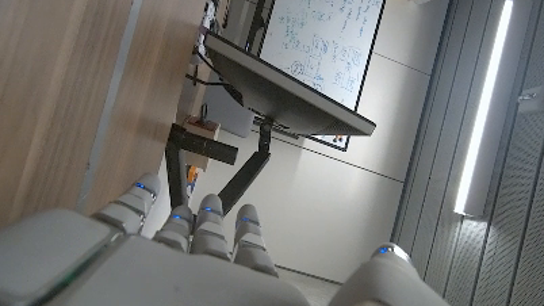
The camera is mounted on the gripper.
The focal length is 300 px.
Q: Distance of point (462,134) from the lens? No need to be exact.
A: 194 cm
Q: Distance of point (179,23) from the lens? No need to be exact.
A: 43 cm
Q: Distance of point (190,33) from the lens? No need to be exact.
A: 49 cm
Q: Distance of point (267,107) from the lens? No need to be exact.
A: 71 cm
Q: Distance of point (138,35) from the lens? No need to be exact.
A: 30 cm
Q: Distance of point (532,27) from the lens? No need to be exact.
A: 170 cm
